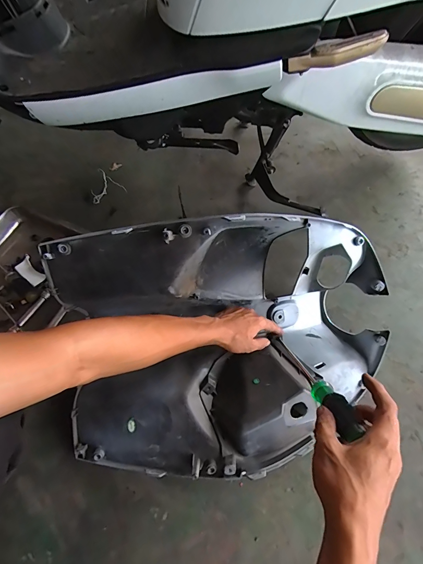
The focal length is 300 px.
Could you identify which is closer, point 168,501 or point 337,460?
point 337,460

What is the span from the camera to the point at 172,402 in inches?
20.89

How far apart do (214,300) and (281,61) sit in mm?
410

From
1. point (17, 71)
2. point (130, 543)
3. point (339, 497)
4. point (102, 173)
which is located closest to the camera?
point (339, 497)

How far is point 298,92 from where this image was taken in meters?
0.57

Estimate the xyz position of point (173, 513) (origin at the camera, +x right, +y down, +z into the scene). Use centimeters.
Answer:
(-6.4, 39.8, 52.5)

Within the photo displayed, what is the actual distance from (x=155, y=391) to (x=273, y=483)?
0.27 m

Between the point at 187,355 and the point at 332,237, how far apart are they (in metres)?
0.35

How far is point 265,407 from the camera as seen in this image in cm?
49.4

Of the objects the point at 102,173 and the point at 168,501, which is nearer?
the point at 168,501

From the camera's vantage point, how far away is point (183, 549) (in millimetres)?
503

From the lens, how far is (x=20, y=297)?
2.266 feet

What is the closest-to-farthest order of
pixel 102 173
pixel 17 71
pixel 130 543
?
pixel 130 543 < pixel 17 71 < pixel 102 173

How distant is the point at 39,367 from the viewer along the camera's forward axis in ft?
0.90

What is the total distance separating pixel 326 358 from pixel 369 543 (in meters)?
0.36

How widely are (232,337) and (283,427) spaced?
0.17m

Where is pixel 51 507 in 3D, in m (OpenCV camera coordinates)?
(-0.271, 0.383, 0.526)

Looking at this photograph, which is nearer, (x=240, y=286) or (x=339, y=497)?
(x=339, y=497)

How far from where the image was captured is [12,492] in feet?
1.75

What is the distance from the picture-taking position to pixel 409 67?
522mm

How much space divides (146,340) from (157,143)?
47.0 cm

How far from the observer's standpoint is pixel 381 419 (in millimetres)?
311

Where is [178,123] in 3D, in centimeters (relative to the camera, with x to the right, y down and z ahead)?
(-7.1, -34.1, 64.3)
